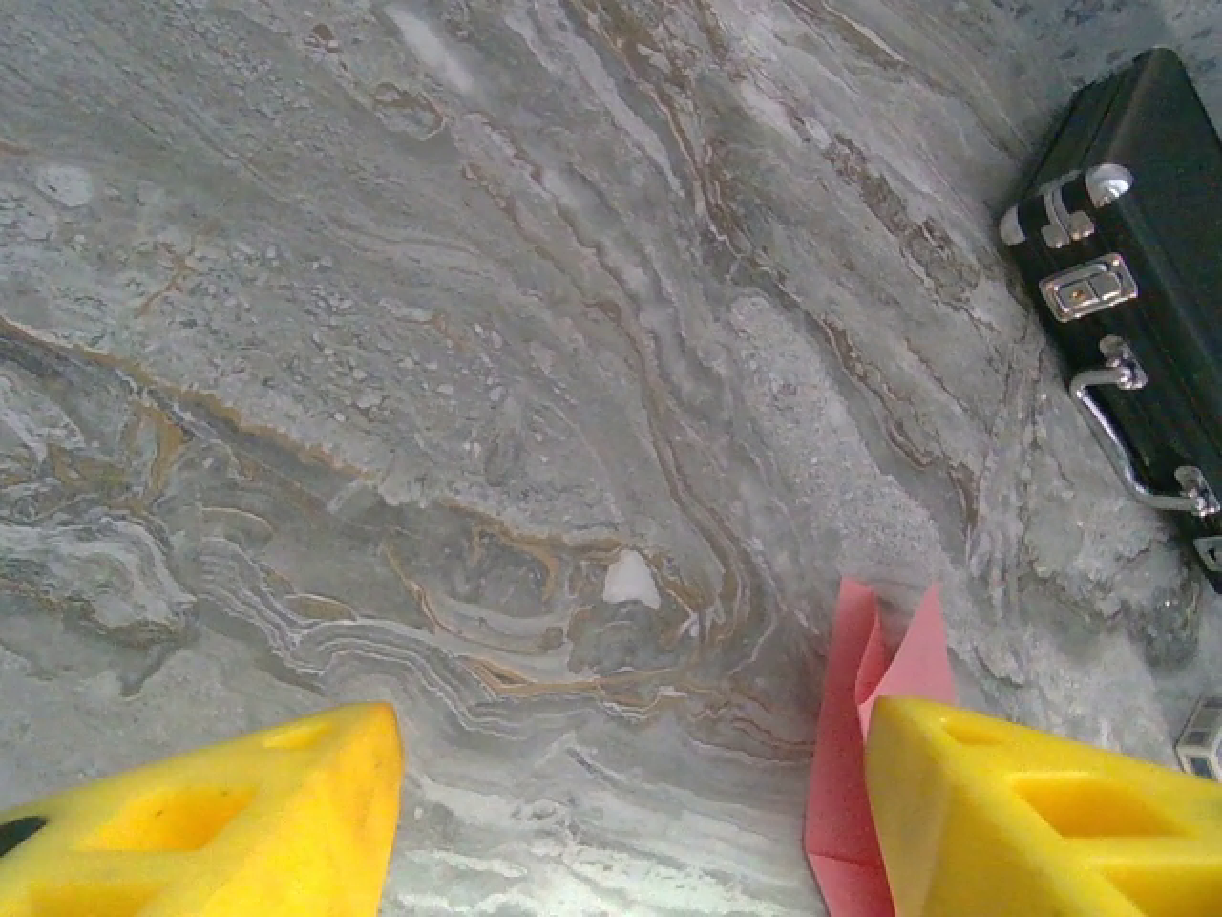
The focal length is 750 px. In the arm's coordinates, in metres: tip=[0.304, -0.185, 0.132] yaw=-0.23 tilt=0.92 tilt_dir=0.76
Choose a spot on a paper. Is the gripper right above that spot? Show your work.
Paper: at (842, 841)
Where the gripper would land: (357, 709)
Gap right in the picture: about 0.176 m
Gap up in the picture: about -0.049 m
Picture right, in the arm's axes = (cos(yaw), sin(yaw)) = (cos(-0.23), sin(-0.23)) = (0.974, -0.228)
Picture up, in the arm's axes = (-sin(yaw), cos(yaw)) = (0.228, 0.974)
Move = gap right * picture right + gap up * picture up = 0.176 * (0.974, -0.228) + (-0.049) * (0.228, 0.974) = (0.160, -0.088) m
Goal = tip + move = (0.304, -0.185) + (0.160, -0.088) = (0.464, -0.273) m
Length of the move = sqrt(0.160^2 + (-0.088)^2) = 0.183 m
Lined up (within 0.02 m)? 0.183 >= 0.02, so no
